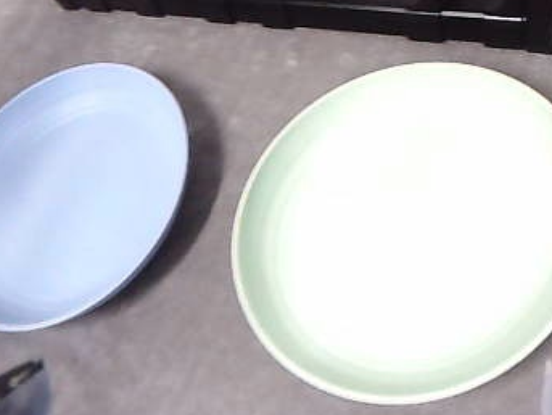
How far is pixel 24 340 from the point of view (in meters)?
0.483

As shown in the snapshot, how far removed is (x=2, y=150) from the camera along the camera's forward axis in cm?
54.9

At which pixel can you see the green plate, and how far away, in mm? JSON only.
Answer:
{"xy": [417, 227], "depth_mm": 409}

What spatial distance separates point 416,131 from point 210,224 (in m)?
0.143

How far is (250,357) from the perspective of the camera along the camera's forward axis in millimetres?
414

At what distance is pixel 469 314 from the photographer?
37.5cm

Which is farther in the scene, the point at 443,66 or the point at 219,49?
the point at 219,49

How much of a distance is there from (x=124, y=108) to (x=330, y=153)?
0.543ft

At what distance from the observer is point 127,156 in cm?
51.4

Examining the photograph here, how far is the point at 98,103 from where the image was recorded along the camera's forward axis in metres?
0.541

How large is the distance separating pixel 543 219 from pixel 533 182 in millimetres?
22

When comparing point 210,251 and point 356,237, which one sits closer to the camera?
point 356,237

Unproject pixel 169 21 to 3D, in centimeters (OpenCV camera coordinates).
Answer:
(-8.0, -14.2, 56.6)

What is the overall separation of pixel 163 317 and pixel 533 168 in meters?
0.235

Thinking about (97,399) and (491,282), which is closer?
(491,282)

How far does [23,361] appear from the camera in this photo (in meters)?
0.476

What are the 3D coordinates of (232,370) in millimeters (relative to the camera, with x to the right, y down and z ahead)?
(-25, 94, 414)

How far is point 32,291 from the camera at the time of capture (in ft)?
1.614
